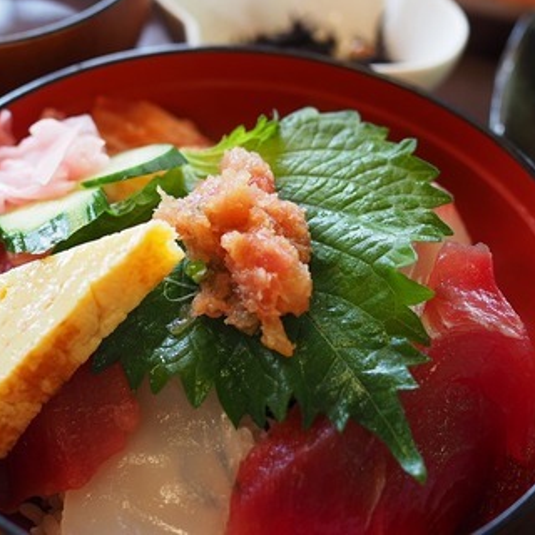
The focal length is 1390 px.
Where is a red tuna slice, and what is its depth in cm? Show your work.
Pixel: (74, 435)
Endpoints: (9, 505), (126, 378)
Span in pixels = √((126 − 9)² + (505 − 378)²) = 173 px
Actual span ≈ 3.5 cm
Depth = focal length × actual span ÷ span in pixels = 1390 × 3.5 ÷ 173 = 28.1 cm
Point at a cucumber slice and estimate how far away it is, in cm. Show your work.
Pixel: (49, 221)
Endpoints: (0, 239), (107, 201)
Span in pixels = √((107 − 0)² + (239 − 201)²) = 114 px
Actual span ≈ 2.5 cm
Depth = focal length × actual span ÷ span in pixels = 1390 × 2.5 ÷ 114 = 30.5 cm
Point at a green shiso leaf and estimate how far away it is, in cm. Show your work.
Pixel: (343, 300)
Endpoints: (233, 420), (407, 139)
Span in pixels = √((407 − 233)² + (420 − 139)²) = 331 px
Actual span ≈ 6.8 cm
Depth = focal length × actual span ÷ span in pixels = 1390 × 6.8 ÷ 331 = 28.6 cm
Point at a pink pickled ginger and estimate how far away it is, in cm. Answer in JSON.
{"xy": [42, 161], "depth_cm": 32.0}
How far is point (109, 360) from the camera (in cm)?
28.4
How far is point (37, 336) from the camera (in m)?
0.270
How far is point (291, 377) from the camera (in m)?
0.276
